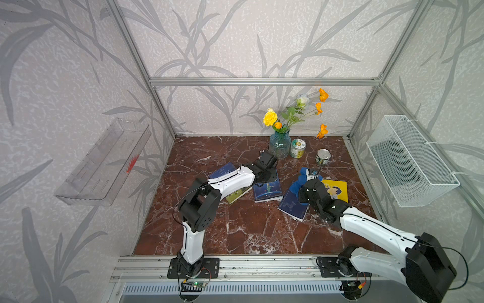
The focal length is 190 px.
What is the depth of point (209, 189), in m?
0.532
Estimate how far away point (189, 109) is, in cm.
111.8
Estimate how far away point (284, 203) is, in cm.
92.4
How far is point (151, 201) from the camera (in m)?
0.984
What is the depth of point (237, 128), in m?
1.236
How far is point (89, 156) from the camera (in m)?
0.638
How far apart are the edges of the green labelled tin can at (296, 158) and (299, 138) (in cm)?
11.9
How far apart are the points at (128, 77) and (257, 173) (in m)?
0.732
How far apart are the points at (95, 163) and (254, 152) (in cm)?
75.7
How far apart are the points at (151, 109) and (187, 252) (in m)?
0.783
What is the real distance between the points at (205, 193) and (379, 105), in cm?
101.5
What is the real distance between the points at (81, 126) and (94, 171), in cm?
16.5
